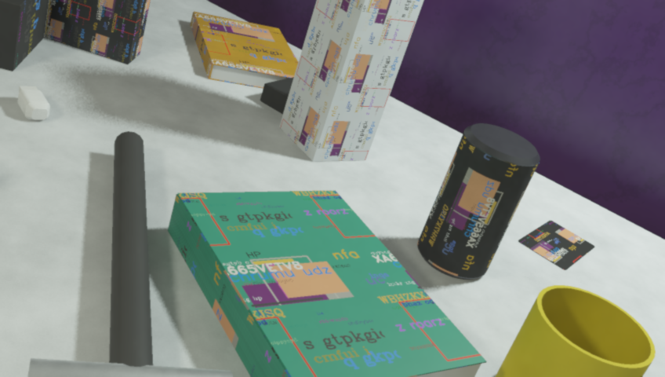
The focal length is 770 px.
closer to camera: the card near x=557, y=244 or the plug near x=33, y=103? plug
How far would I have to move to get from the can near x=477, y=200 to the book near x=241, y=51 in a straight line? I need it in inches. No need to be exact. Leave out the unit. 17
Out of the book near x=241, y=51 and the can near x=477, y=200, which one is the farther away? book
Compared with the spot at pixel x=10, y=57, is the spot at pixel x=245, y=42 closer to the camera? no
